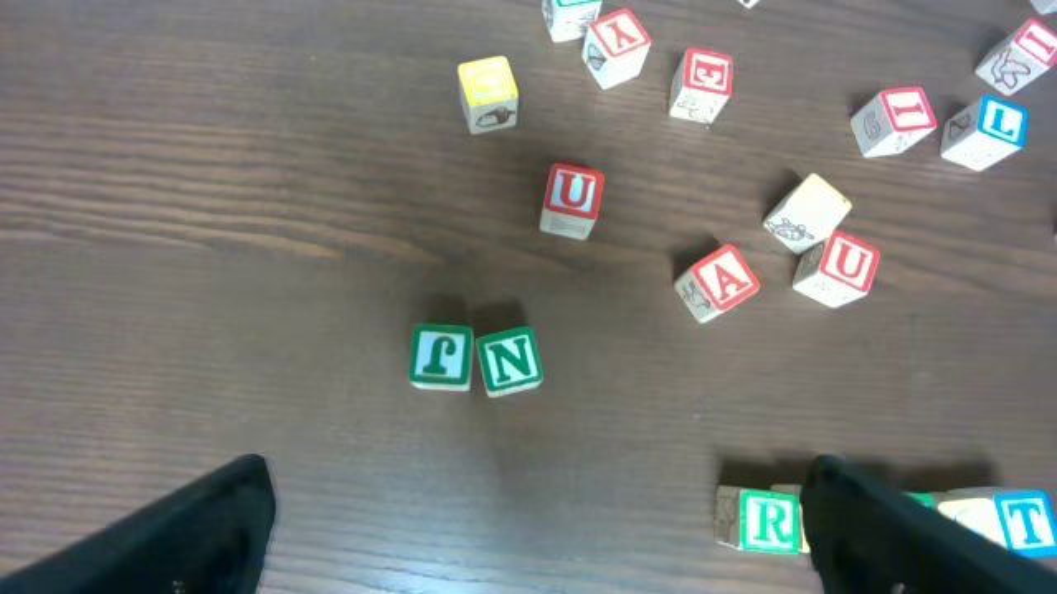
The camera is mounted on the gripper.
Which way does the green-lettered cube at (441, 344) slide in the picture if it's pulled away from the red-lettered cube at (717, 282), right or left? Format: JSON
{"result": "left"}

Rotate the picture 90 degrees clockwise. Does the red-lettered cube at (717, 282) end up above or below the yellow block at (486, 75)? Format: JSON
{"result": "below"}

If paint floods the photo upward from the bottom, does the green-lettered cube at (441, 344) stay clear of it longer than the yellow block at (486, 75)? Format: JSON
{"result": "no"}

